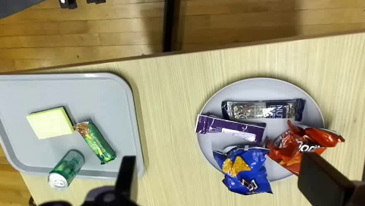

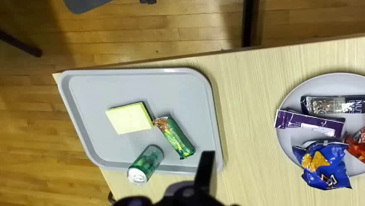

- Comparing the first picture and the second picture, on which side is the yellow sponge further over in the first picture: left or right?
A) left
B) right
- A) left
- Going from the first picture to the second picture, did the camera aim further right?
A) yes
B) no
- B) no
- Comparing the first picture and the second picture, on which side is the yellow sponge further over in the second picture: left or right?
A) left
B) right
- B) right
